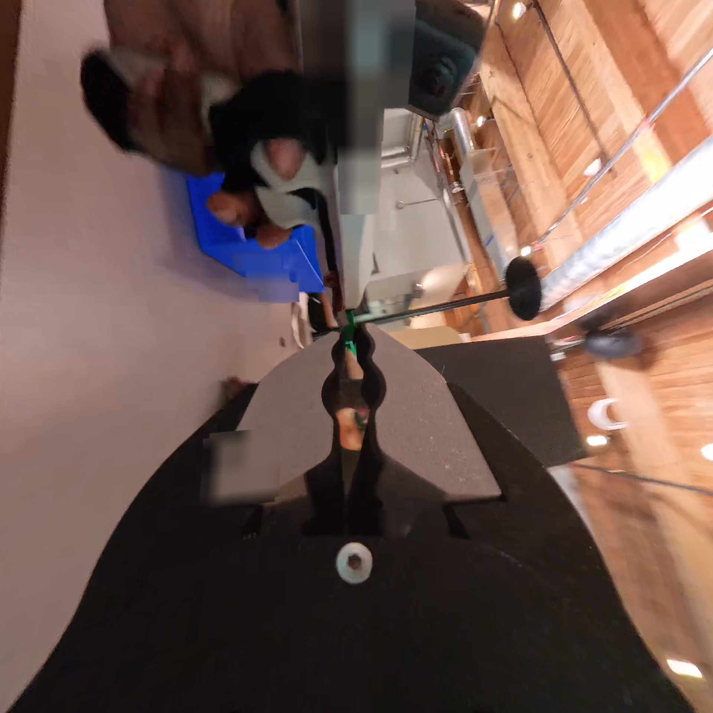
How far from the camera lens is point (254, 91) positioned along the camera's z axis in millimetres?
114

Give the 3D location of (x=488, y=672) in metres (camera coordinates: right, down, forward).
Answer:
(0.017, 0.041, 0.039)

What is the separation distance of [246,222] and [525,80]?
17.194 ft

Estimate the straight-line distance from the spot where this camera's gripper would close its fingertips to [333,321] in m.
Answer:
1.85

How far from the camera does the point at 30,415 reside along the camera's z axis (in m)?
0.13

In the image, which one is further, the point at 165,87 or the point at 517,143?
the point at 517,143

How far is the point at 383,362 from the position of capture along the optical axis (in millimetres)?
103

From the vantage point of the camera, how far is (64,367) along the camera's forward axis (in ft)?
0.47

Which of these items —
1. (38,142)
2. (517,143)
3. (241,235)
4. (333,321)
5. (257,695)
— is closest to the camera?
(257,695)

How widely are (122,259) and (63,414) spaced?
10.8 centimetres

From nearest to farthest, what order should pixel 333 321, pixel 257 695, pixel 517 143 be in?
pixel 257 695, pixel 333 321, pixel 517 143

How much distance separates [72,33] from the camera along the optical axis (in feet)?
0.62

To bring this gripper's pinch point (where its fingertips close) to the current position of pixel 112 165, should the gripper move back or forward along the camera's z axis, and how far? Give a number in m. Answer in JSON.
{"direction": "forward", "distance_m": 0.060}

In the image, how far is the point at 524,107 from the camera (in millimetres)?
3633

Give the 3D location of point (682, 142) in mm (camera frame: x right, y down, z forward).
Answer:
(2196, -1442, 2016)

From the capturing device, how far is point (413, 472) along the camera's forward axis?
68 millimetres

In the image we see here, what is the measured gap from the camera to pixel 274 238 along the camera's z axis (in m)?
0.16

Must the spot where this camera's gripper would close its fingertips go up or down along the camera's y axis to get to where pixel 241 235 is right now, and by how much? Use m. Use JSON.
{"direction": "up", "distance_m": 0.110}

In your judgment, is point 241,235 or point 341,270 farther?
point 241,235

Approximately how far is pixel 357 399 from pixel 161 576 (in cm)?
43.3

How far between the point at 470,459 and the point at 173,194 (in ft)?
1.09

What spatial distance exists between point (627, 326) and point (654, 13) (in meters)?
2.40

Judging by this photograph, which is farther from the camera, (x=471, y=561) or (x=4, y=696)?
(x=4, y=696)

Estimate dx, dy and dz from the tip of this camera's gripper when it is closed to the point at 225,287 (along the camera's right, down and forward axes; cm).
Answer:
(-15.1, -7.0, 20.3)

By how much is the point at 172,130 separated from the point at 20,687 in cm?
21.8

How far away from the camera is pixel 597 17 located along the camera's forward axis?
90.08 inches

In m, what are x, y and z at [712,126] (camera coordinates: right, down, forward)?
(2.403, -1.551, 2.017)
